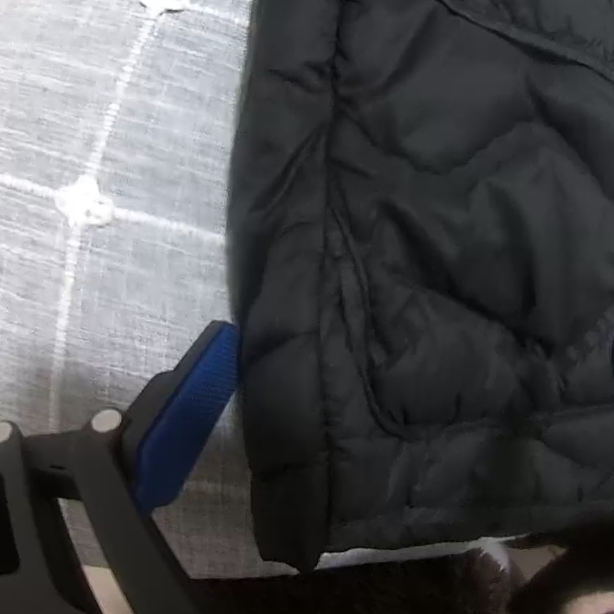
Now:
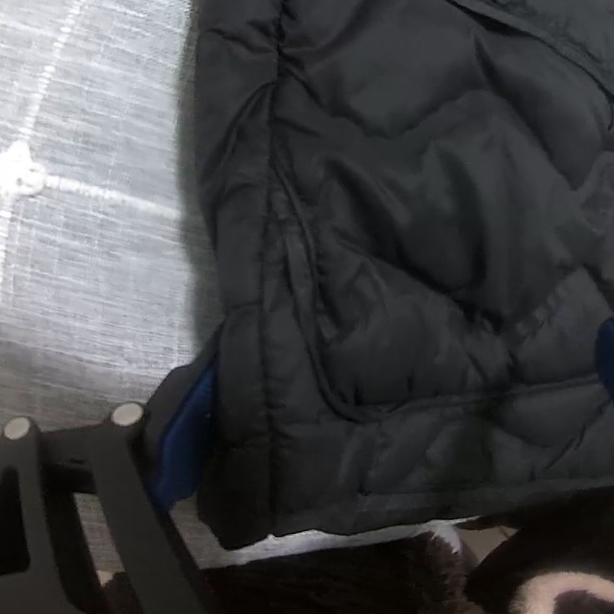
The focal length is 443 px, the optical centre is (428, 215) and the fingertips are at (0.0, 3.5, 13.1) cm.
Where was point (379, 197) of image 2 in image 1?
[428, 233]
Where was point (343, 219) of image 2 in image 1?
[394, 255]
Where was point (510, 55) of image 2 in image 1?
[559, 84]
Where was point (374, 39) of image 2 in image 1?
[425, 77]
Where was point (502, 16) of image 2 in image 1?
[549, 45]
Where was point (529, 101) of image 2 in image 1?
[578, 130]
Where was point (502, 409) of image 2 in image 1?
[552, 430]
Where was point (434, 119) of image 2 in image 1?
[483, 155]
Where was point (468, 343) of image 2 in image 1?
[519, 367]
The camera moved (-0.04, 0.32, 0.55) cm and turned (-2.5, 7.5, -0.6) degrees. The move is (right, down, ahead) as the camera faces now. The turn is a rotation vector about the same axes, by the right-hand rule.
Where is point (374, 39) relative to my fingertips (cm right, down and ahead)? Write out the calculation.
In image 1: (425, 77)
Lens distortion: too large to triangulate
Depth ≈ 12.0 cm
Right of the camera ≈ -1.6 cm
Down from the camera ≈ -5.1 cm
From the fingertips = (right, down, depth) − fingertips = (-1.6, -5.1, 12.0) − (0.0, 3.5, 13.1) = (-1.6, -8.6, -1.1) cm
Between the fingers? no
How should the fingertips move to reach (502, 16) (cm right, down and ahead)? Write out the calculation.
In image 1: (549, 45)
Lens distortion: too large to triangulate
Depth ≈ 14.9 cm
Right of the camera ≈ 2.7 cm
Down from the camera ≈ -7.3 cm
From the fingertips = (right, down, depth) − fingertips = (2.7, -7.3, 14.9) − (0.0, 3.5, 13.1) = (2.7, -10.8, 1.8) cm
Between the fingers? no
